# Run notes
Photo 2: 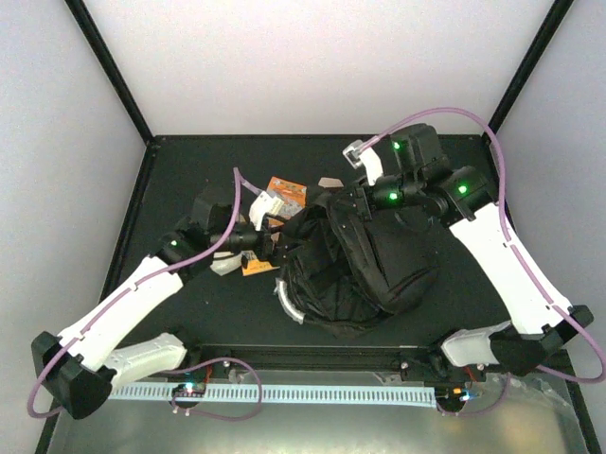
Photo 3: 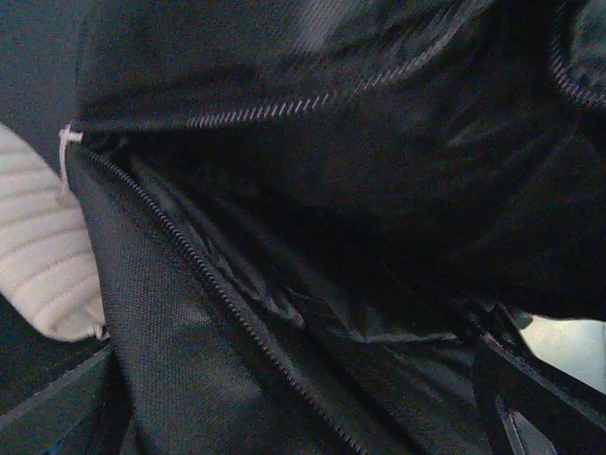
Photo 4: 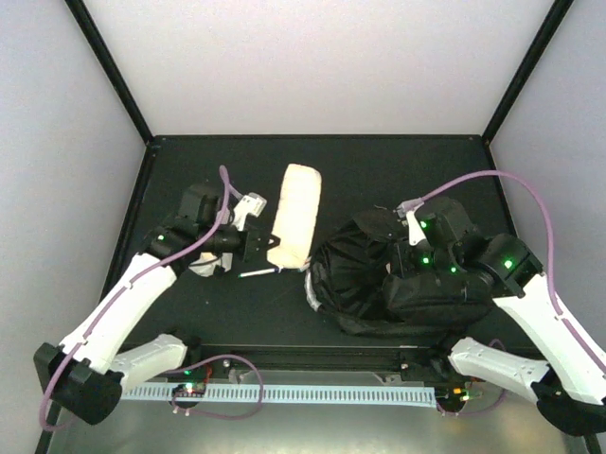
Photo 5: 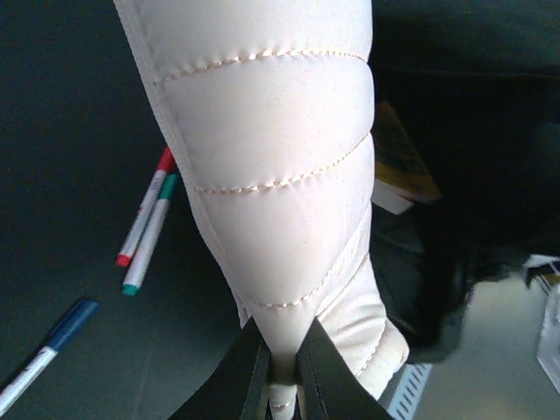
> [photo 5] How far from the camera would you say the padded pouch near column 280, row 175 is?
0.071 m
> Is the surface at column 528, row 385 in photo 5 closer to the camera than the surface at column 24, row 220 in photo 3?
no
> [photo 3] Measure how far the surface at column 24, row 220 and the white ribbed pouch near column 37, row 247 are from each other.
0.028 m
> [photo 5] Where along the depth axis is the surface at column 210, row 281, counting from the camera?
0.336 m
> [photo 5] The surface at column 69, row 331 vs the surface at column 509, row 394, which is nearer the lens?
the surface at column 69, row 331
